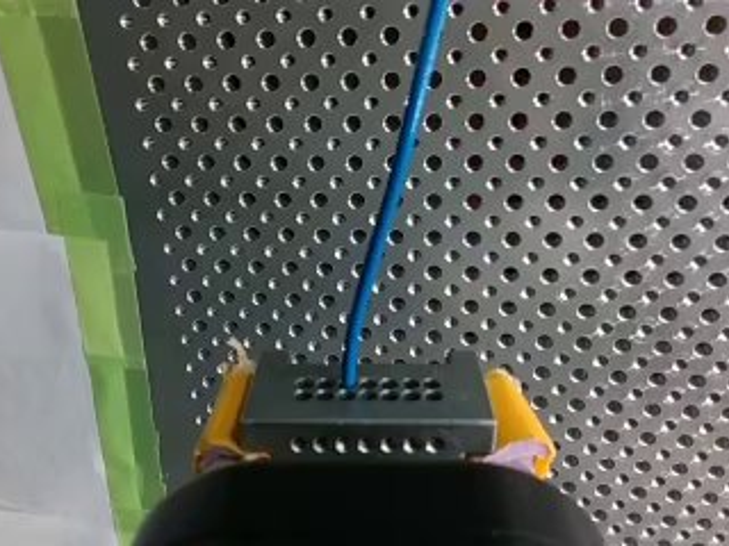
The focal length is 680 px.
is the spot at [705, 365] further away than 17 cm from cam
Yep
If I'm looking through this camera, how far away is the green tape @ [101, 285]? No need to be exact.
41 cm
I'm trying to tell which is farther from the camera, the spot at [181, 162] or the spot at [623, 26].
The spot at [181, 162]
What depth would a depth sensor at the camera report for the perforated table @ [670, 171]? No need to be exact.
33 cm
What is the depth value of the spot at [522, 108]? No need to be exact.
33 cm
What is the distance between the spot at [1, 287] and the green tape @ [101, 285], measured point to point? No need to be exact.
7 cm
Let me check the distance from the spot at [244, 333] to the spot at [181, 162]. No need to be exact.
11 cm
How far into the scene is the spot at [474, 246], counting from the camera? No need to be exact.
36 cm
